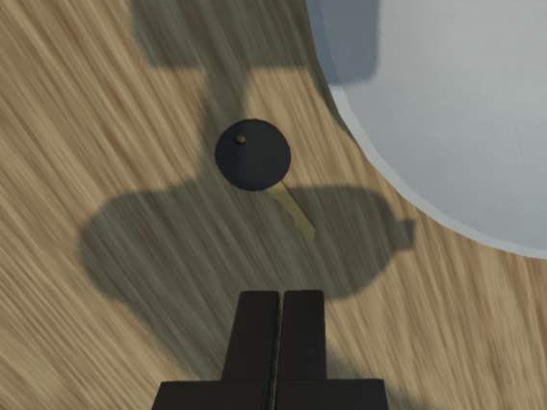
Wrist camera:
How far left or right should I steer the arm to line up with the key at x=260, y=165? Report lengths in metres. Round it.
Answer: left by 0.01
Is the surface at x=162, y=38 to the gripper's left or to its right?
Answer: left
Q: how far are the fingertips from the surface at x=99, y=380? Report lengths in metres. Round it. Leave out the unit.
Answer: 0.15
